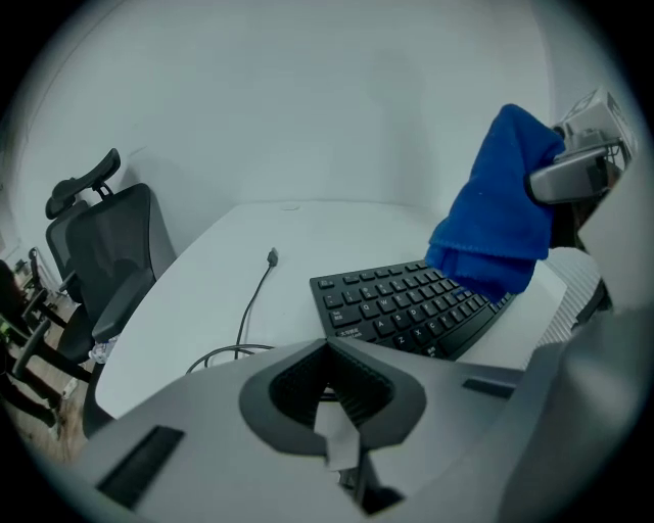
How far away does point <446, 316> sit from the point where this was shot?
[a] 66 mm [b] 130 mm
b
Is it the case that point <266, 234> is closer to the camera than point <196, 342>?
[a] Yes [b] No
b
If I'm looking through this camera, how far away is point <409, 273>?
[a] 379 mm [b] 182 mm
b
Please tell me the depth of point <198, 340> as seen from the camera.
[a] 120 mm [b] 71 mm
a
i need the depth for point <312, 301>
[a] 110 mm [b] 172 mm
b
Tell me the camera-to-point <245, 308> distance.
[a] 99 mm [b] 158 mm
b
